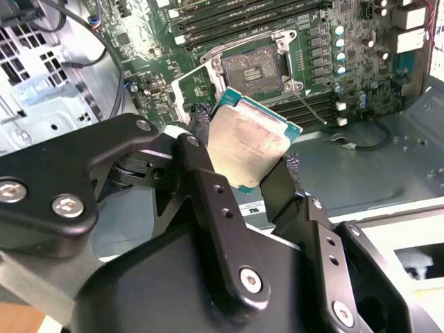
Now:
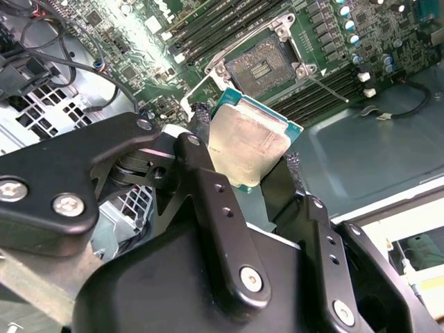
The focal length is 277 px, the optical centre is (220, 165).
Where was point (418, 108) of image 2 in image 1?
[379, 145]
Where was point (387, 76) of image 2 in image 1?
[359, 111]
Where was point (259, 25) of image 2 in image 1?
[262, 32]
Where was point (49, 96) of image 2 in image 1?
[28, 37]
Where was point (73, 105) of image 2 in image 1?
[51, 54]
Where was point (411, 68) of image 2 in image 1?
[378, 109]
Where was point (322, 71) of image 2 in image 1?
[307, 91]
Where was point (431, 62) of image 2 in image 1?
[396, 110]
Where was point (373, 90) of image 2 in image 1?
[345, 120]
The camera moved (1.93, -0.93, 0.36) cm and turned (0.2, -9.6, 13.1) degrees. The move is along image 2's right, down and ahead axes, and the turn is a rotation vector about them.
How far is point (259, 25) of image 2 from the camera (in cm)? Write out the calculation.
Match in image 1: (262, 32)
Lens distortion: small
Corrected for the turn = (262, 32) rotated by (-0.2, 9.6, -13.1) degrees = (278, 17)
Shift in x = 278 − 259 = 19 px
Pixels from centre = 278 − 220 = 58 px
Depth = (focal length × move right − pixels from centre × move ahead) ÷ shift = (277 × 1.93 − 58 × 0.36) ÷ 19 = (534.61 − 20.88) ÷ 19 = 513.73 ÷ 19 = 27.0 cm
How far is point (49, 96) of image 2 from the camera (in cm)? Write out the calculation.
Match in image 1: (28, 37)
Lens distortion: small
Corrected for the turn = (28, 37) rotated by (-0.2, 9.6, -13.1) degrees = (69, 88)
Shift in x = 69 − 49 = 20 px
Pixels from centre = 69 − 220 = -151 px
Depth = (focal length × move right − pixels from centre × move ahead) ÷ shift = (277 × 1.93 − (-151) × 0.36) ÷ 20 = (534.61 − (-54.36)) ÷ 20 = 588.97 ÷ 20 = 29.4 cm
